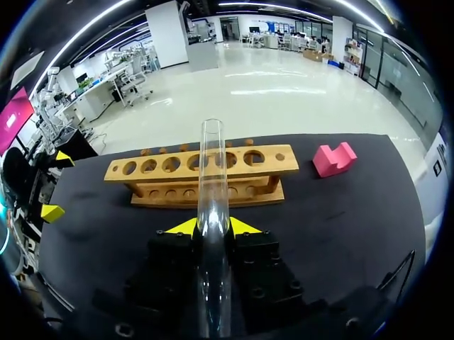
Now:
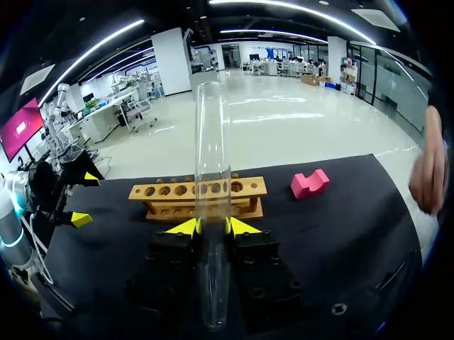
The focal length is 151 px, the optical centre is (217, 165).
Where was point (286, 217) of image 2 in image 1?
[310, 200]
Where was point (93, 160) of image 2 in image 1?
[88, 139]
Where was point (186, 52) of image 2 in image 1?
[182, 25]
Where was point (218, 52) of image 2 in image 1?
[216, 24]
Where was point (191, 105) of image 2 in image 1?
[187, 76]
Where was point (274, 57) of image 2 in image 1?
[275, 31]
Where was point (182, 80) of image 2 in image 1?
[179, 52]
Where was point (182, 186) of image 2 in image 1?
[174, 158]
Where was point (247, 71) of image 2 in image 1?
[246, 43]
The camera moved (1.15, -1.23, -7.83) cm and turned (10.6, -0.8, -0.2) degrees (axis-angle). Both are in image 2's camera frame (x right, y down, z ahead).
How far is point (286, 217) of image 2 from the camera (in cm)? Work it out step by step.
Same point in image 1: (310, 200)
Lens distortion: too large to triangulate
Depth ≈ 25.7 cm
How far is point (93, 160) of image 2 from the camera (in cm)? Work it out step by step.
Same point in image 1: (88, 139)
Lens distortion: too large to triangulate
Depth ≈ 214.5 cm
